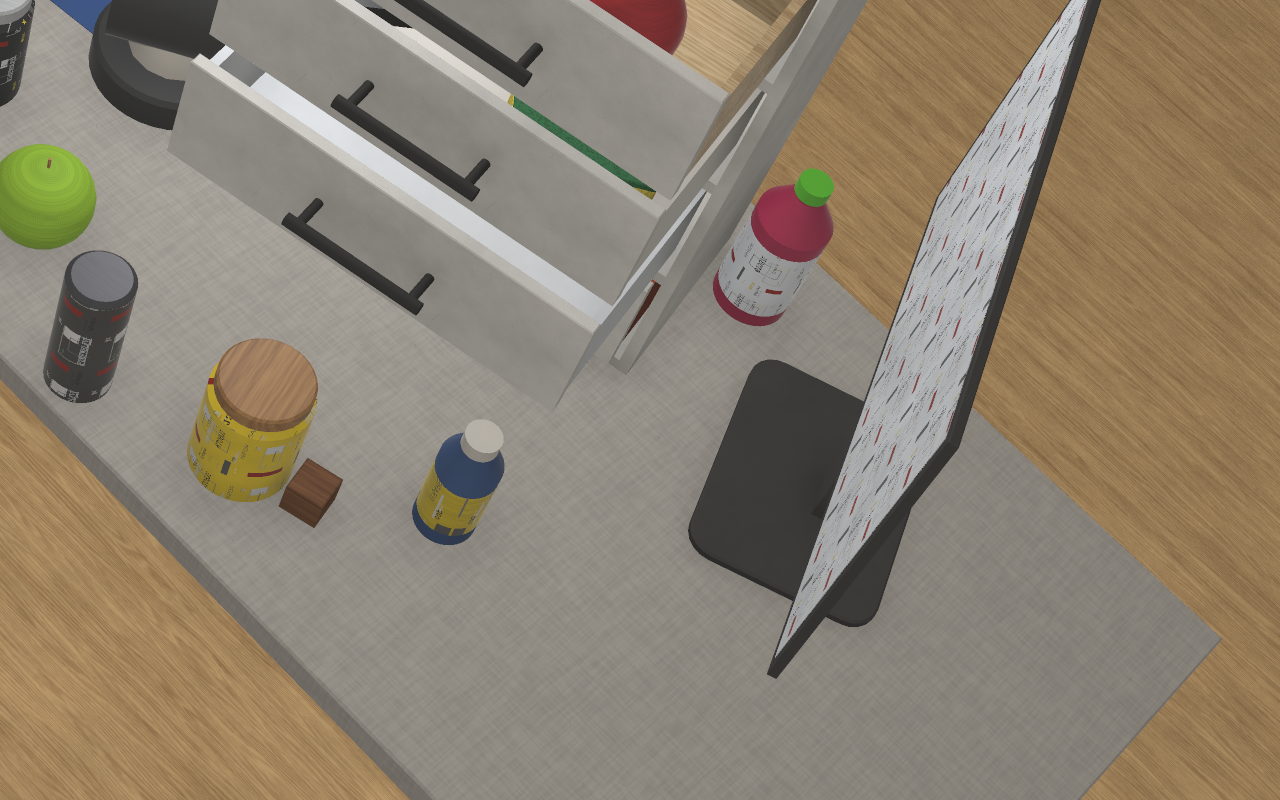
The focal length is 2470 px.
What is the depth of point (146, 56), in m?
2.04
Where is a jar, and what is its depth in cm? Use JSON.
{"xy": [253, 420], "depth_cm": 179.9}
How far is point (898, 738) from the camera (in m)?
1.96
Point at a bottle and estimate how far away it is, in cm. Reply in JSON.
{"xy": [776, 250], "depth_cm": 206.9}
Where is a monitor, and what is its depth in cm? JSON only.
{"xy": [908, 390], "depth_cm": 180.0}
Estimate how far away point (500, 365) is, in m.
1.85
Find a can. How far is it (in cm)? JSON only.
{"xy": [90, 326], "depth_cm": 180.6}
